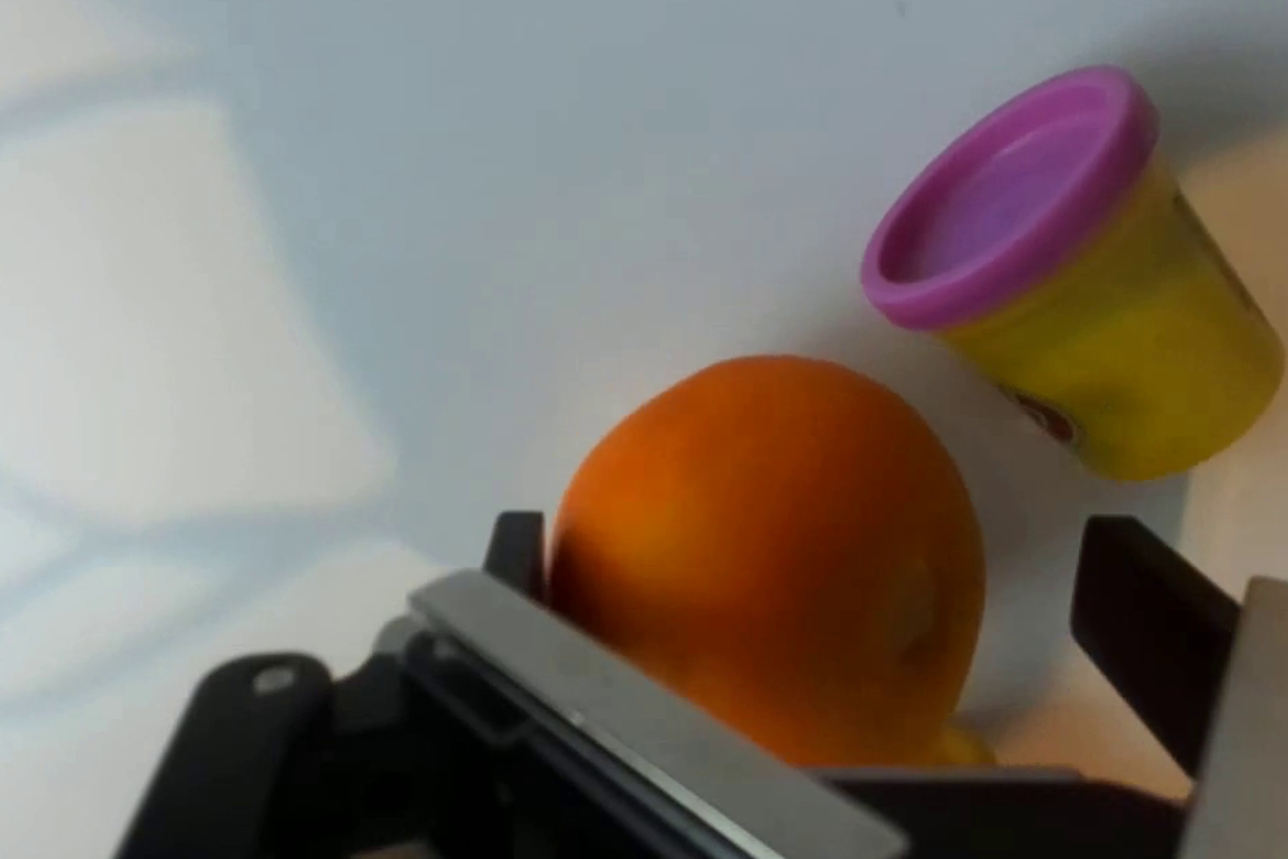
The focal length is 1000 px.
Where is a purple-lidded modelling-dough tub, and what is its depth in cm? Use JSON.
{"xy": [1113, 307], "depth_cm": 14.7}
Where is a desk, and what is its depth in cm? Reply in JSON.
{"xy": [146, 267], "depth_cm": 20.5}
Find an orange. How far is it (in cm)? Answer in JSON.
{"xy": [773, 499], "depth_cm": 14.7}
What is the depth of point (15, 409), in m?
0.22
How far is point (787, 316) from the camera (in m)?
0.20
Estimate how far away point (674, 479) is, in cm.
14.9
